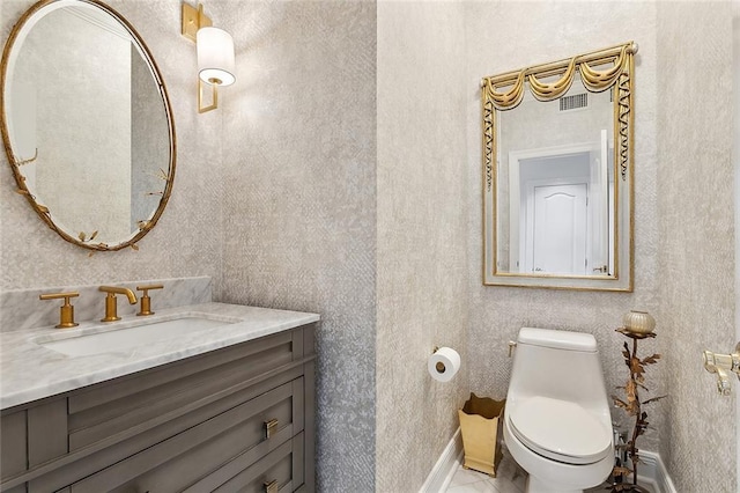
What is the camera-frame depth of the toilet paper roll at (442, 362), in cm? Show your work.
Edge pixels: (444, 346), (444, 382)
Real span across the line of sight ≈ 15.4 cm
Span in the image = 382 - 346 = 36 px
Focal length ≈ 360 px
Distance = focal length × real span / span in the image = 360 × 15.4 / 36 = 154.0 cm
